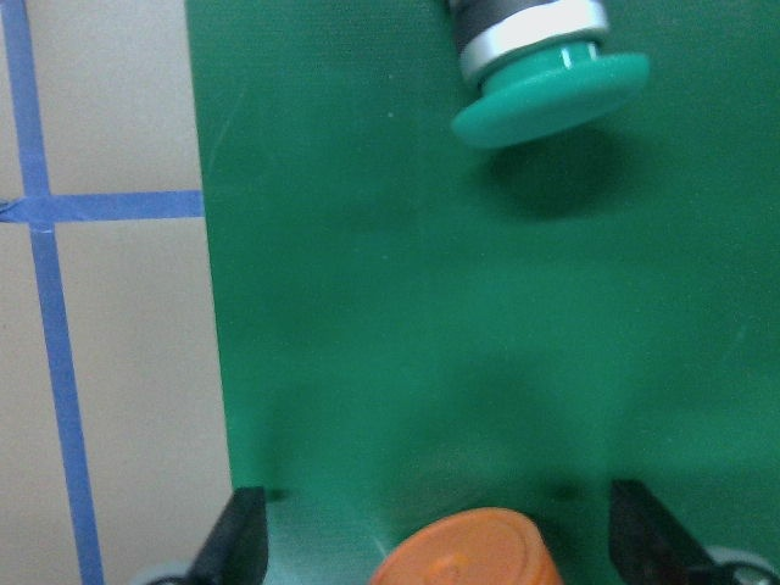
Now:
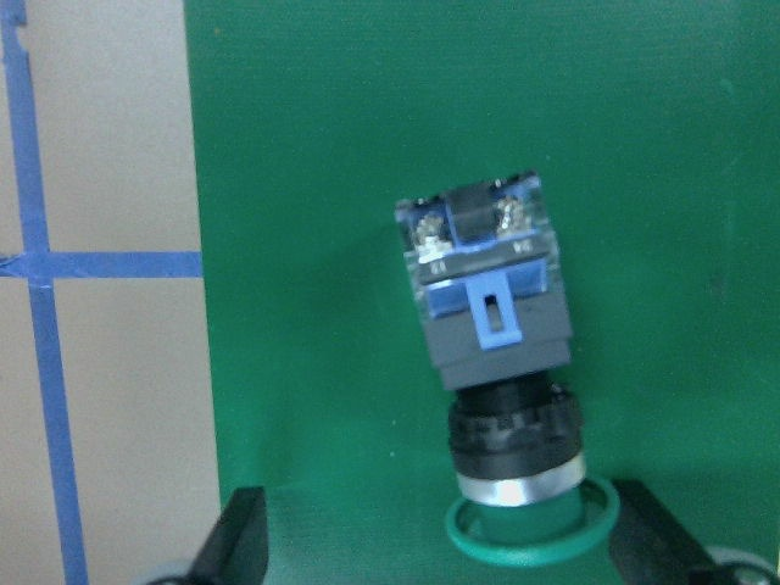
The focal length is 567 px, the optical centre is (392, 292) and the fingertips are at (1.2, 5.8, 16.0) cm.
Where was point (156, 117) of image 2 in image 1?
[155, 52]
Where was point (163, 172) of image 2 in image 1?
[164, 108]
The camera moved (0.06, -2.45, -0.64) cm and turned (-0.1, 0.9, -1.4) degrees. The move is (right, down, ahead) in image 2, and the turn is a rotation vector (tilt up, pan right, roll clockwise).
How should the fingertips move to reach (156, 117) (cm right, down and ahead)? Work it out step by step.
In image 1: (155, 52)
Lens distortion: small
With the camera's turn undone = (155, 52) rotated by (0.1, -0.9, 1.4) degrees = (150, 43)
Parallax in y = 43 - 117 = -74 px
Pixels from centre = 43 - 292 = -249 px
Depth = (focal length × move down - pixels from centre × move ahead) / parallax = (567 × (-2.45) - (-249) × (-0.64)) / (-74) = (-1389.15 - 159.36) / (-74) = -1548.51 / (-74) = 20.9 cm
Right of the camera = (x - centre x) × depth / focal length = (156 - 392) × 20.9 / 567 = -8.7 cm
Down from the camera = (y - centre y) × depth / focal length = (117 - 292) × 20.9 / 567 = -6.5 cm
From the fingertips = (right, down, depth) - fingertips = (-8.7, -6.5, 20.9) - (1.2, 5.8, 16.0) = (-9.9, -12.3, 4.9) cm
Between the fingers? no
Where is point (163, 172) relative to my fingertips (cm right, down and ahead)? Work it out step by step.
In image 1: (164, 108)
Lens distortion: small
With the camera's turn undone = (164, 108) rotated by (0.1, -0.9, 1.4) degrees = (158, 100)
Parallax in y = 100 - 172 = -72 px
Pixels from centre = 100 - 292 = -192 px
Depth = (focal length × move down - pixels from centre × move ahead) / parallax = (567 × (-2.45) - (-192) × (-0.64)) / (-72) = (-1389.15 - 122.88) / (-72) = -1512.03 / (-72) = 21.0 cm
Right of the camera = (x - centre x) × depth / focal length = (163 - 392) × 21.0 / 567 = -8.5 cm
Down from the camera = (y - centre y) × depth / focal length = (172 - 292) × 21.0 / 567 = -4.4 cm
From the fingertips = (right, down, depth) - fingertips = (-8.5, -4.4, 21.0) - (1.2, 5.8, 16.0) = (-9.7, -10.2, 5.0) cm
Between the fingers? no
